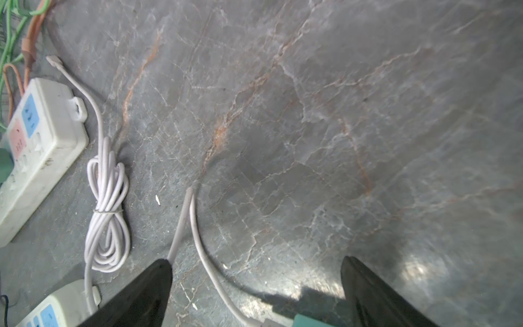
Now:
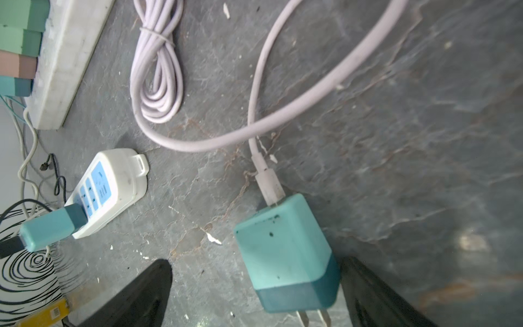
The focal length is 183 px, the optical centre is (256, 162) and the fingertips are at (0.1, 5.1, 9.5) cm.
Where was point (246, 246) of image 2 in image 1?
out of view
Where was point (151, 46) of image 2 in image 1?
[101, 222]
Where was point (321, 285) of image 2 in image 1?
out of view
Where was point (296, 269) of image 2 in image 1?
out of view
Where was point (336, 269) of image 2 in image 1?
out of view
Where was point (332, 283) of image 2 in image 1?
out of view
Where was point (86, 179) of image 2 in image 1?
[34, 317]
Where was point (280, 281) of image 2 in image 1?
out of view
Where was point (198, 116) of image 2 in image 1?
[141, 264]
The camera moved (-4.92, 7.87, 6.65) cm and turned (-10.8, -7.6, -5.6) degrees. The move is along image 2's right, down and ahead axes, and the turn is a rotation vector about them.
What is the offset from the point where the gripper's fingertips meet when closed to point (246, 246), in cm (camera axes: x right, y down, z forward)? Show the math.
Match in image 1: out of view, so can't triangulate
Depth by eye ~ 9.7 cm
Right of the camera ~ -0.5 cm
Down from the camera ~ 4.1 cm
From the fingertips = (right, down, depth) - fingertips = (-0.5, 4.1, 9.7) - (0.1, 5.1, 9.5) = (-0.6, -1.0, 0.2) cm
Between the fingers? maybe
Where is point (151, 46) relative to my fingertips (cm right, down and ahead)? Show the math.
Match in image 1: (101, 222)
Lens distortion: small, but non-square pixels can throw off triangulation
Depth by eye ~ 12.6 cm
Right of the camera ~ -7.2 cm
Down from the camera ~ -7.4 cm
From the fingertips = (right, down, depth) - fingertips = (-7.2, -7.4, 12.6) - (0.1, 5.1, 9.5) = (-7.3, -12.5, 3.1) cm
Between the fingers? no
